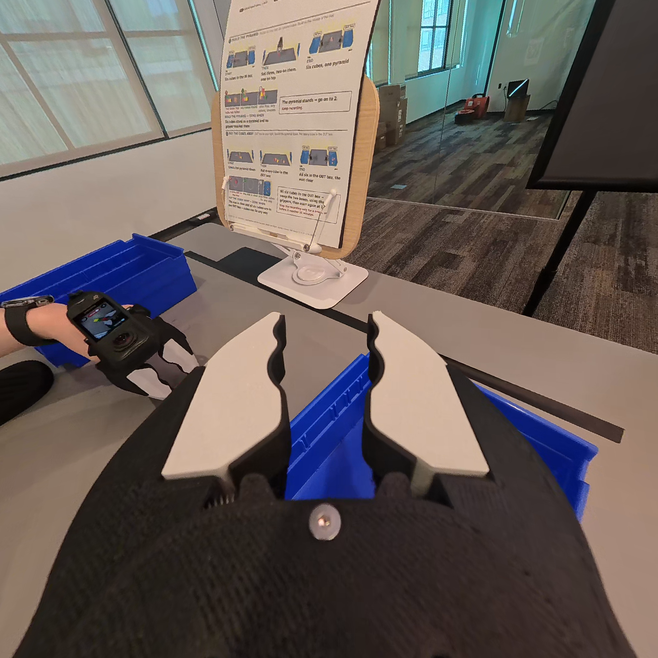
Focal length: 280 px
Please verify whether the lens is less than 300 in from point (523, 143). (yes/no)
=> Yes.
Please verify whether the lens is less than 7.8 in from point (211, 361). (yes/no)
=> Yes.
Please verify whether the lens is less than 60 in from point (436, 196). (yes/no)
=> No.
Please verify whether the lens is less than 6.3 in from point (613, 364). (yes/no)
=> No.
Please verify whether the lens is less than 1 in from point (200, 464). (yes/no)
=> No.
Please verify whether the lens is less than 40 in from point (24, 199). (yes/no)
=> No.
